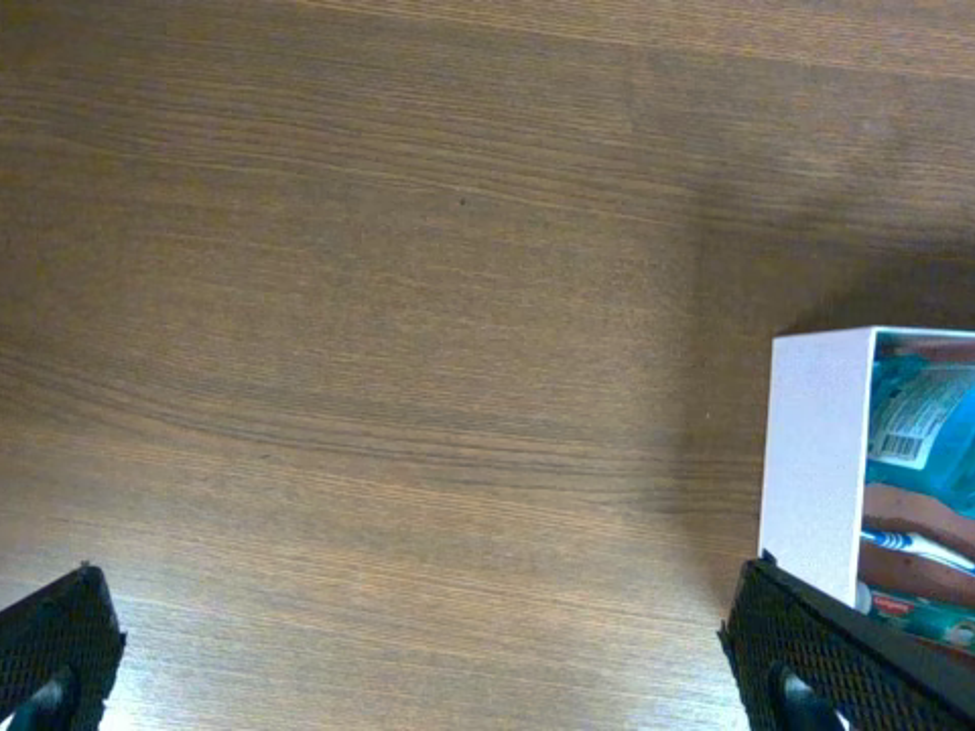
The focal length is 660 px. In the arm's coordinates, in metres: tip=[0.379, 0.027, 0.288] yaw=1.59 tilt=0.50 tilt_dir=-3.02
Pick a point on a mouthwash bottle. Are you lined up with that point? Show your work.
Mouthwash bottle: pixel (969, 419)
Spot straight below the gripper: (453, 445)
Offset right in the image ≈ 0.217 m
Offset up in the image ≈ 0.023 m
Image right, in the arm's axes = (cos(yaw), sin(yaw)) = (cos(1.59), sin(1.59)) = (-0.019, 1.000)
Image up, in the arm's axes = (-sin(yaw), cos(yaw)) = (-1.000, -0.019)
Move = offset right × image right + offset up × image up = 0.217 × (-0.019, 1.000) + 0.023 × (-1.000, -0.019) = (-0.027, 0.217) m
Goal = tip + move = (0.379, 0.027) + (-0.027, 0.217) = (0.352, 0.244) m
Length of the move = √((-0.027)² + 0.217²) = 0.219 m
Lined up (within 0.02 m)? 0.219 ≥ 0.02, so no
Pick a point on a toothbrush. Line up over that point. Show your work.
Toothbrush: pixel (911, 545)
Spot straight below the gripper: (453, 445)
Offset right in the image ≈ 0.260 m
Offset up in the image ≈ -0.052 m
Image right, in the arm's axes = (cos(yaw), sin(yaw)) = (cos(1.59), sin(1.59)) = (-0.019, 1.000)
Image up, in the arm's axes = (-sin(yaw), cos(yaw)) = (-1.000, -0.019)
Move = offset right × image right + offset up × image up = 0.260 × (-0.019, 1.000) + (-0.052) × (-1.000, -0.019) = (0.047, 0.261) m
Goal = tip + move = (0.379, 0.027) + (0.047, 0.261) = (0.426, 0.288) m
Length of the move = √(0.047² + 0.261²) = 0.265 m
Lined up already (within 0.02 m)? 0.265 ≥ 0.02, so no
